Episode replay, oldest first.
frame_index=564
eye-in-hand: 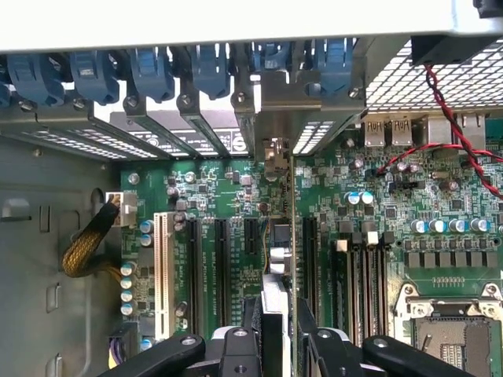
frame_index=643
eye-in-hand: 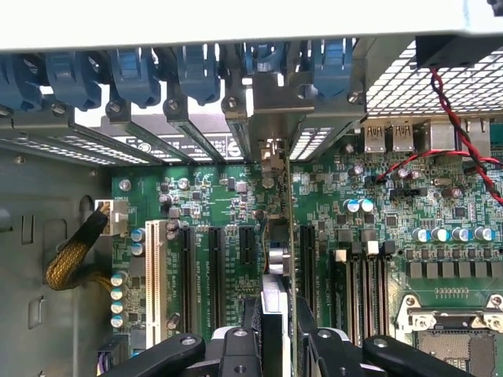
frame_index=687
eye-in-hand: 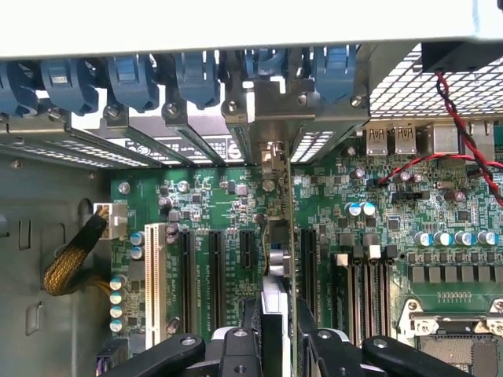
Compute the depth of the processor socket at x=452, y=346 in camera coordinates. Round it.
20cm

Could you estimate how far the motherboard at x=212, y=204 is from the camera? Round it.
21cm

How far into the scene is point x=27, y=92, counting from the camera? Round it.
10cm

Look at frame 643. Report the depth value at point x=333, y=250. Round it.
21cm

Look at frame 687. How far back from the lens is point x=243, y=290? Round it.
21cm

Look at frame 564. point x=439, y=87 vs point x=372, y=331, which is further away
point x=372, y=331

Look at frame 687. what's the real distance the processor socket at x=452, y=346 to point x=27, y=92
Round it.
26cm

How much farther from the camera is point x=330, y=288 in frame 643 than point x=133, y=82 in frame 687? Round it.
12cm

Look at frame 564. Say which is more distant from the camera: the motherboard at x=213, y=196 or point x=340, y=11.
the motherboard at x=213, y=196

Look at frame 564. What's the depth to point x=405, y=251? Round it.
22cm

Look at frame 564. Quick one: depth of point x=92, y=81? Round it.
10cm

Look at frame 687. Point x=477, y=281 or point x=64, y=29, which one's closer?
point x=64, y=29

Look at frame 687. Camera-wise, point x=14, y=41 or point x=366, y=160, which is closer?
point x=14, y=41

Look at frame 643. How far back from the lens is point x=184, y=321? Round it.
21cm

